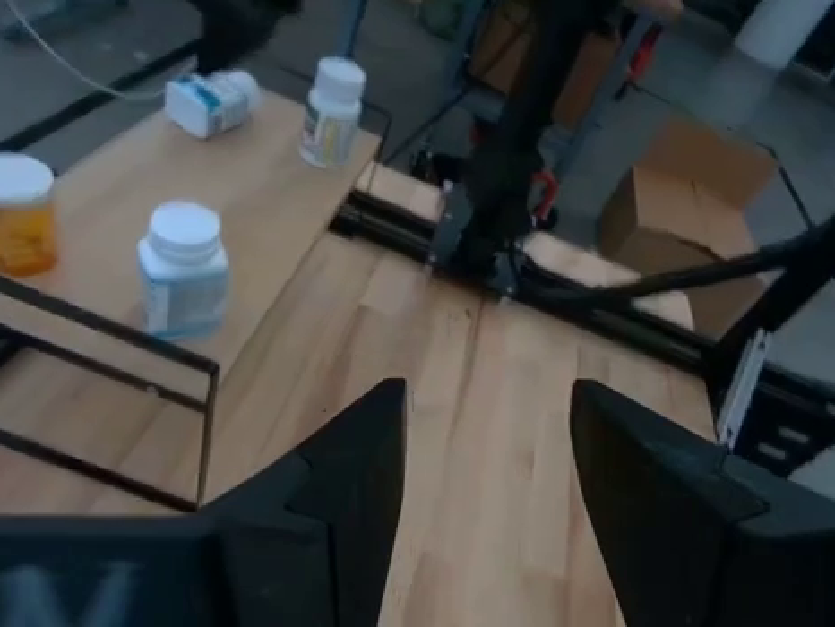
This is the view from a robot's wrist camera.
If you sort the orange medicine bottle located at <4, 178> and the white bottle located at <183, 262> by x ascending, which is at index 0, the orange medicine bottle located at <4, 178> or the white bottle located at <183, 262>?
The orange medicine bottle.
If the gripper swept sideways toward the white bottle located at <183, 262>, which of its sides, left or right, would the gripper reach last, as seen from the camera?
Left.
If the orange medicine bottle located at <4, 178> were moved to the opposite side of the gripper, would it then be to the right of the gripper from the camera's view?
Yes.
